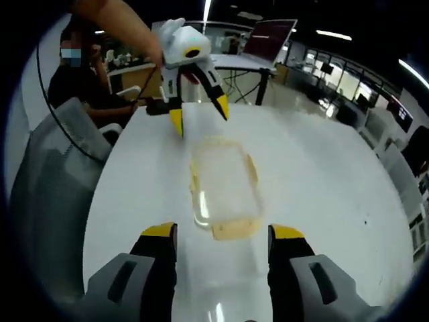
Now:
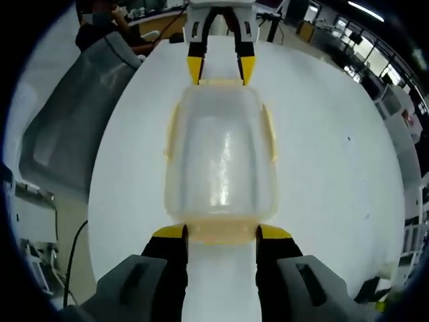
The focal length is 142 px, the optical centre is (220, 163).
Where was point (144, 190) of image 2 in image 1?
out of view
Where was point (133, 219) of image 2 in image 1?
out of view
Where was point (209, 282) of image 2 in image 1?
out of view
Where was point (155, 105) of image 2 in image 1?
hidden
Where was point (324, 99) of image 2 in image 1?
[338, 185]
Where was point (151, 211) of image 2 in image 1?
out of view
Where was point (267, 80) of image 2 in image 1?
[283, 186]
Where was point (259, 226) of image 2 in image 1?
on the gripper
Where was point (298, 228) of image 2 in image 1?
out of view
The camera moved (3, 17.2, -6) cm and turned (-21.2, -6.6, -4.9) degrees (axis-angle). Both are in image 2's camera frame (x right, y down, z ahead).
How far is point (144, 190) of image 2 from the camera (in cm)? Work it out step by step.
In image 1: out of view, so can't triangulate
Depth: about 19.1 cm
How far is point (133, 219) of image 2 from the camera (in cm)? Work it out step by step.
In image 1: out of view, so can't triangulate
Depth: about 17.3 cm
